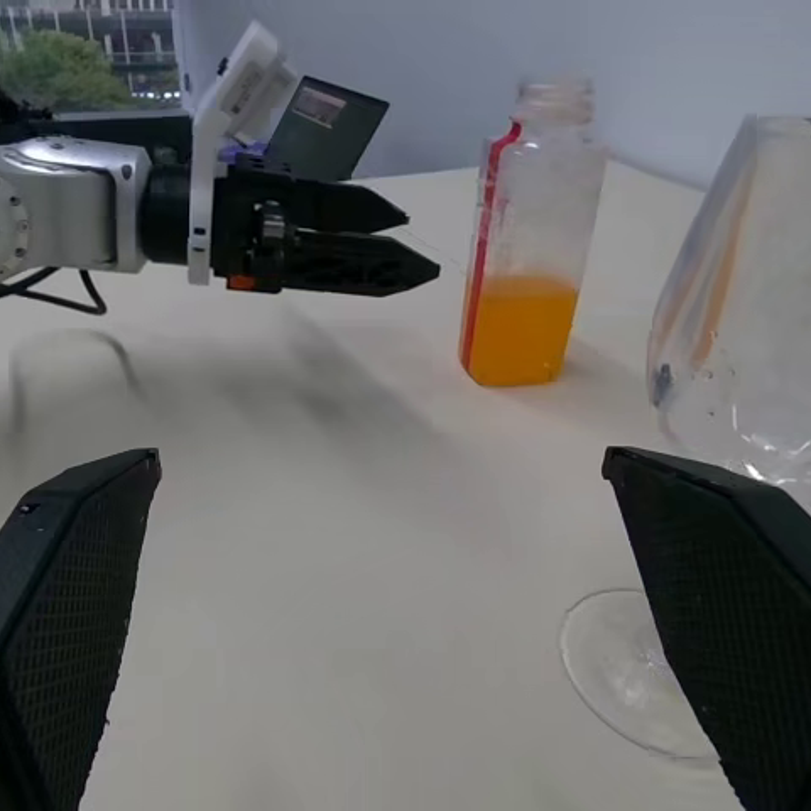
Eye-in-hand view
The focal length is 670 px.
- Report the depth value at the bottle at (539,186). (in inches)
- 12.7 inches
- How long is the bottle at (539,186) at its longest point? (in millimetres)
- 162 millimetres
